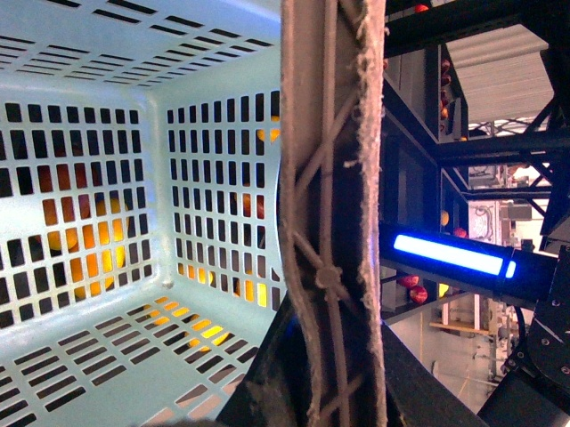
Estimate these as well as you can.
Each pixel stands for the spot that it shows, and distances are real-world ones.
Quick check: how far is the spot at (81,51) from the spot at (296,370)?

229 millimetres

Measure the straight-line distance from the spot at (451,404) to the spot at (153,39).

220 millimetres

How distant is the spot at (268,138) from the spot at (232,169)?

48 millimetres

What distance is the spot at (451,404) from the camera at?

63 millimetres

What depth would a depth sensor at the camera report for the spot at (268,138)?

268 millimetres

